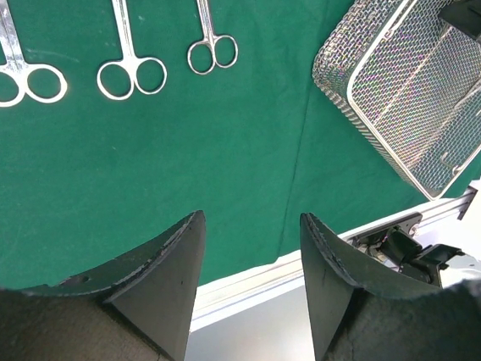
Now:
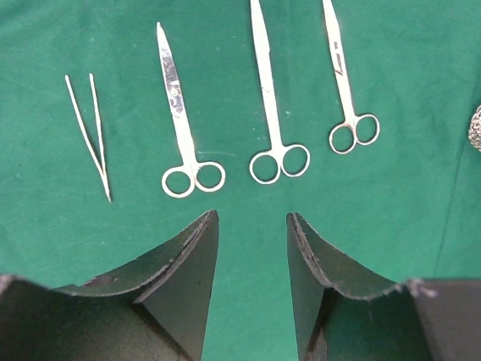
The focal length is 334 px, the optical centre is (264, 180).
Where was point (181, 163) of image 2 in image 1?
[3, 62]
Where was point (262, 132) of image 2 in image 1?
[110, 37]
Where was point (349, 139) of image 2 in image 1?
[208, 59]
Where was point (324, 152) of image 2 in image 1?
[182, 71]
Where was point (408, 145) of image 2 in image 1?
[264, 74]
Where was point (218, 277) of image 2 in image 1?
[64, 209]
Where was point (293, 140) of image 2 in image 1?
[147, 51]
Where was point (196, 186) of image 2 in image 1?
[26, 94]
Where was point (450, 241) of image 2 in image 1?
[300, 173]
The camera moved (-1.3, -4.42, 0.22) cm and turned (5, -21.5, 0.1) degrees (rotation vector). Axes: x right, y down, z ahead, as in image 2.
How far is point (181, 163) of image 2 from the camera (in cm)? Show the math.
In image 1: (3, 62)
Lens distortion: too large to triangulate
Depth: about 27.6 cm
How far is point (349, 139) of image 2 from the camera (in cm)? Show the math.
In image 1: (208, 59)
Lens distortion: small
Without the rotation = (208, 59) rotated by (-5, 21.5, -0.1) degrees = (335, 90)
Disparity in y = 90 - 139 = -49 px
Pixels from centre = 90 - 180 = -90 px
Depth = (focal length * move down - pixels from centre * move ahead) / disparity = (334 * (-4.42) - (-90) * 0.22) / (-49) = (-1476.28 - (-19.8)) / (-49) = -1456.48 / (-49) = 29.7 cm
